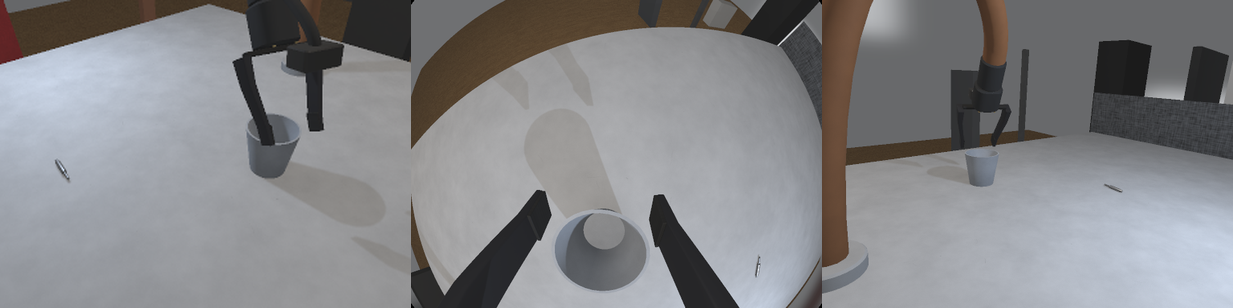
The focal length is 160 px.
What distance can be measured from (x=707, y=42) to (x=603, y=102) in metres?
0.29

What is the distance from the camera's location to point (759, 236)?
0.586 ft

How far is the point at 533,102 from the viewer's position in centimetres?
20.9

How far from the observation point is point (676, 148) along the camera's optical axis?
0.20 metres

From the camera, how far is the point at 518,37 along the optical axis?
1381 millimetres

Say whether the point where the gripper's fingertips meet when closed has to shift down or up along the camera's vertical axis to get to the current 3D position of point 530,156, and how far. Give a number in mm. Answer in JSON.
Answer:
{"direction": "up", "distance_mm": 34}

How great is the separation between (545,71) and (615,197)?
0.22 m

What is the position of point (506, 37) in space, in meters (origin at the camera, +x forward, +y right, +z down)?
(1.396, -1.547, -1.646)

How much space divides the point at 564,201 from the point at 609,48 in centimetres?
25.1

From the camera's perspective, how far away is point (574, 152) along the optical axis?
197mm

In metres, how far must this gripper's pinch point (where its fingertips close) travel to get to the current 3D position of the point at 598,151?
0.10

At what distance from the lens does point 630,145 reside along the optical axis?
20.1 centimetres

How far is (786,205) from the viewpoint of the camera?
18.8 centimetres

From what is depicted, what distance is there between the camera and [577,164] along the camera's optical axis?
195 mm

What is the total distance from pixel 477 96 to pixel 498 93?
0.06 m

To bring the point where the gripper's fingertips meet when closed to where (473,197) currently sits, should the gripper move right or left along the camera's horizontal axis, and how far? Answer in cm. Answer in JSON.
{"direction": "left", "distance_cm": 22.7}

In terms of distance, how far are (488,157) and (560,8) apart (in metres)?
2.56

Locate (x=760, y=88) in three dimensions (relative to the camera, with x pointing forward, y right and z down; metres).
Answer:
(0.235, 0.334, -0.153)

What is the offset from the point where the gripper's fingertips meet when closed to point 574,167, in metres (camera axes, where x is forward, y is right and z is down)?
(0.091, -0.042, -0.019)

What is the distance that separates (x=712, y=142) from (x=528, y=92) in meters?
0.29

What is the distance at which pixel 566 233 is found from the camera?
128 mm

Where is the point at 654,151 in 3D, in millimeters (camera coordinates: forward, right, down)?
(200, 49, -4)
